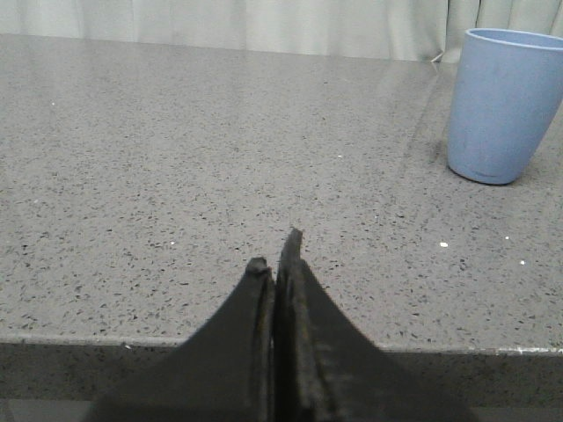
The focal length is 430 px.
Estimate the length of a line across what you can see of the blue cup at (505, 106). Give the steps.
Real size ≈ 12.2 cm
Opposite edges: (492, 184), (519, 32)
Size in pixels = sqrt((519 - 492)^2 + (184 - 32)^2) = 154 px
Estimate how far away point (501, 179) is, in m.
0.34
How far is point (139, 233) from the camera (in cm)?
25.3
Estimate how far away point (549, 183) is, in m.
0.35
